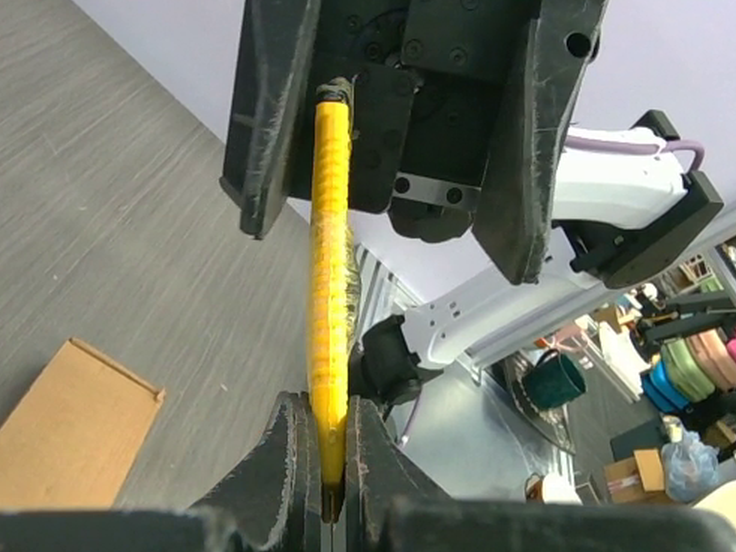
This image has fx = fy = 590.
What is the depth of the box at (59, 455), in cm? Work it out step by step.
Real span ~ 9.4 cm
Edges: (8, 417), (116, 498)
Span in the image = sqrt((116 - 8)**2 + (498 - 417)**2) = 135 px
Distance = focal length * real span / span in the image = 590 * 9.4 / 135 = 41.1 cm
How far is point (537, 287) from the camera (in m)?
0.54
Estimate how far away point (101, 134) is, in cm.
66.6
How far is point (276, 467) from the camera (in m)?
0.10
